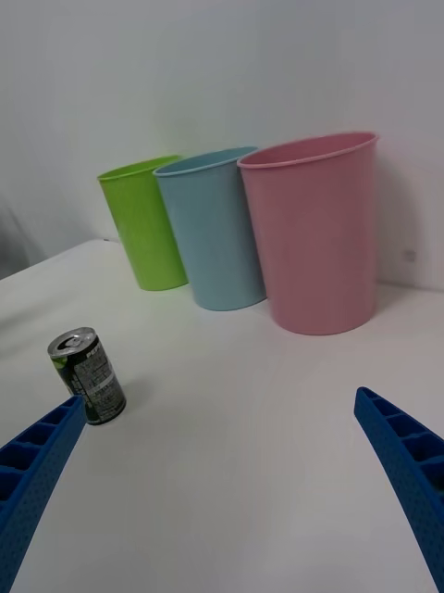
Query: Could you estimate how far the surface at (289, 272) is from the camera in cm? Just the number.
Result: 45
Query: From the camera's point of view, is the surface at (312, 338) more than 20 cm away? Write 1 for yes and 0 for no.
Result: 1
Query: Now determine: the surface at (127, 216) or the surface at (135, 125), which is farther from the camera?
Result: surface at (135, 125)
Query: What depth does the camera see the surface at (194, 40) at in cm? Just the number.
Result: 57
